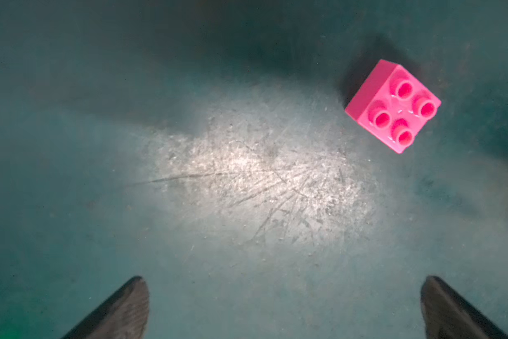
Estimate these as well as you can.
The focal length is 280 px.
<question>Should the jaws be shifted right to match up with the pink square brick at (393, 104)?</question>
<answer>yes</answer>
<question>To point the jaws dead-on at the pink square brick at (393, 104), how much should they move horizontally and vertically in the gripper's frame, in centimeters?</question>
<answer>5.2 cm right; 4.3 cm up</answer>
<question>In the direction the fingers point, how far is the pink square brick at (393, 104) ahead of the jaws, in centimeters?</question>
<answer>6.4 cm</answer>
